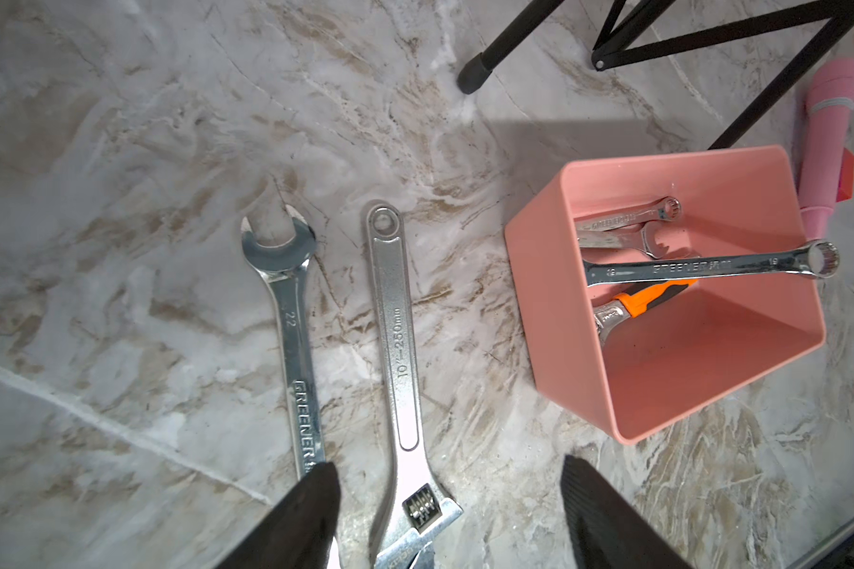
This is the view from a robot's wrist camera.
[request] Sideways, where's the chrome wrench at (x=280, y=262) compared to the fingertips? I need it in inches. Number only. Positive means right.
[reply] -4.2
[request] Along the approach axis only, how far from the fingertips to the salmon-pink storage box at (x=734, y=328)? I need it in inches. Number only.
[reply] 7.3
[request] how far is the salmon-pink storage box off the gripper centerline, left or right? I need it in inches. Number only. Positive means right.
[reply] +10.2
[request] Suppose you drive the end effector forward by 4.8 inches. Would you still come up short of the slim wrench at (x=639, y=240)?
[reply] yes
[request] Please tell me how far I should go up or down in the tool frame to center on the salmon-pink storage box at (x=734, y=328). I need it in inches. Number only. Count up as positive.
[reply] -2.8
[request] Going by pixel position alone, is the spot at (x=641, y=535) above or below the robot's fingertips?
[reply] below
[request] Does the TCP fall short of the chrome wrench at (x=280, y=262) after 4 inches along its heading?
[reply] yes
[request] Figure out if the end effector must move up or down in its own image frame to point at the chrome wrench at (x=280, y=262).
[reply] up
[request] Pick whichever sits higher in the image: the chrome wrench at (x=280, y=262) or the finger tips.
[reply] the chrome wrench at (x=280, y=262)
